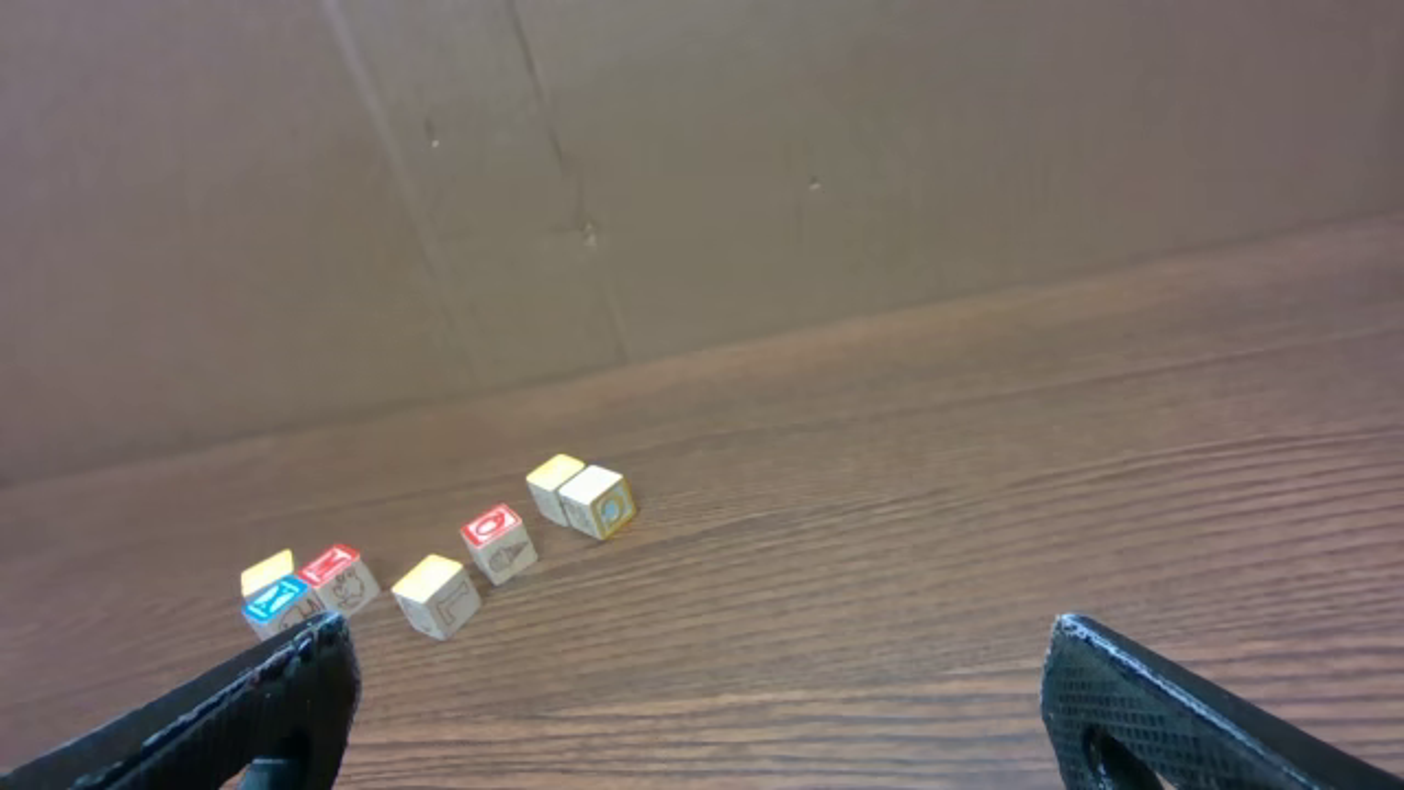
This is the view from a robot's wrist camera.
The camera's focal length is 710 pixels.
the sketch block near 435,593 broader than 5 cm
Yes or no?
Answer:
no
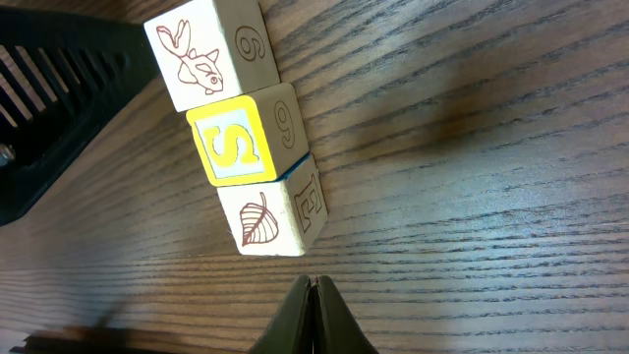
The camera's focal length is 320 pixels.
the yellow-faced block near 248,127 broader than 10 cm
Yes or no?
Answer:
no
